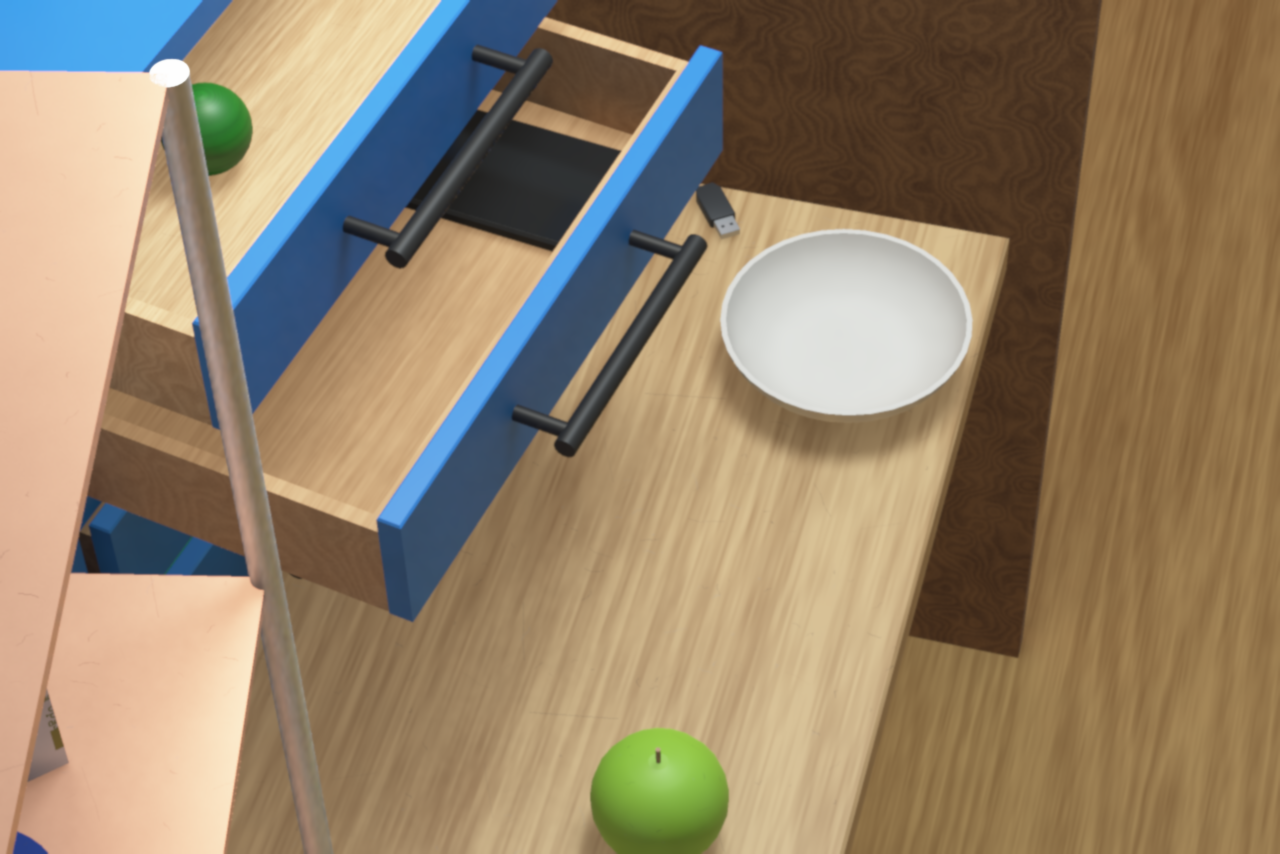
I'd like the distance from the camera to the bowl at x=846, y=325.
About 1.72 meters.
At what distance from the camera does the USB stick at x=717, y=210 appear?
About 1.77 meters.
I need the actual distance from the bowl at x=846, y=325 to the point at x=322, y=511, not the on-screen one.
About 0.48 meters.
